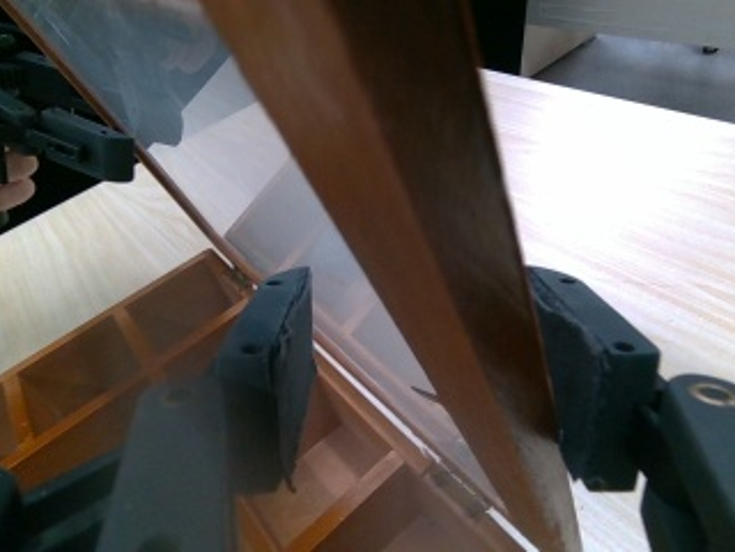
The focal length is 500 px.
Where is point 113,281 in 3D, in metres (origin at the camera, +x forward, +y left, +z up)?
(0.411, 0.209, -0.005)

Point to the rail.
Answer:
(405, 231)

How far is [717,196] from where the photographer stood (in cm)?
32.9

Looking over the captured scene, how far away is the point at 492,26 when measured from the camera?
4.484ft

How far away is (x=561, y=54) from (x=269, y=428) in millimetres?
2433

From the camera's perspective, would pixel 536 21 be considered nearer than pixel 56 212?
No

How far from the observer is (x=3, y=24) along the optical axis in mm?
269

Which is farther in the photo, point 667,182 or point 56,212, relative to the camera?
point 56,212

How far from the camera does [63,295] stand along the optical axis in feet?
1.354

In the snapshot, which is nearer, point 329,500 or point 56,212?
point 329,500

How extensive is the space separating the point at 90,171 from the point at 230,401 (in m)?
0.196

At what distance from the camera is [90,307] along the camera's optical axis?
0.394 meters

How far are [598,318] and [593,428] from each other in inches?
0.70

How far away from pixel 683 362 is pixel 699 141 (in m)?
0.214

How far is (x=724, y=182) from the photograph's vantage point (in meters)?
0.337

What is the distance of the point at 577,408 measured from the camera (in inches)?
3.07

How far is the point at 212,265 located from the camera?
314 millimetres

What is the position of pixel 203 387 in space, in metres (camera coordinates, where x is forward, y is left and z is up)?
(0.071, 0.023, -0.016)
